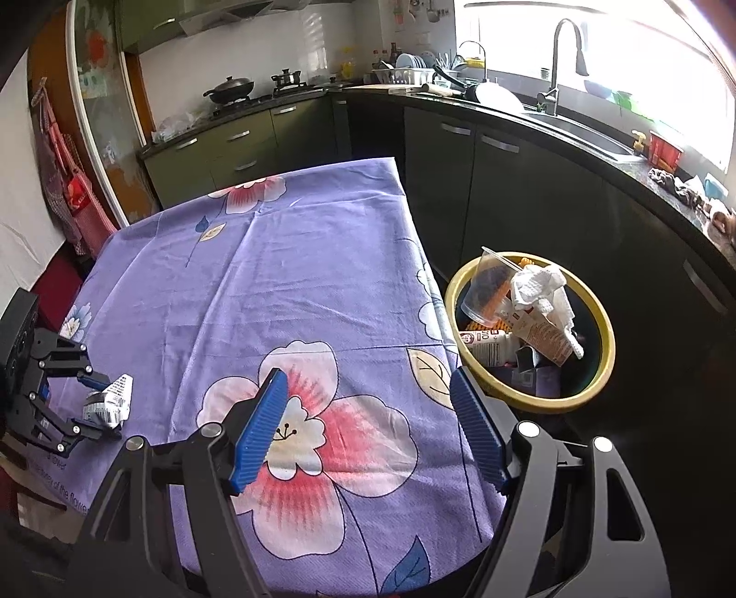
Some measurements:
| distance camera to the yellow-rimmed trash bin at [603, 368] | 23cm |
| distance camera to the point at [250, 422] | 8cm |
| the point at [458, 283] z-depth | 33cm |
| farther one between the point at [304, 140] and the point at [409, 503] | the point at [304, 140] |
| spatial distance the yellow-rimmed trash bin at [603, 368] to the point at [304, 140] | 189cm |
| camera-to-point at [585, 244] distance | 49cm |
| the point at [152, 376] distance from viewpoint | 22cm |
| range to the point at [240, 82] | 131cm |
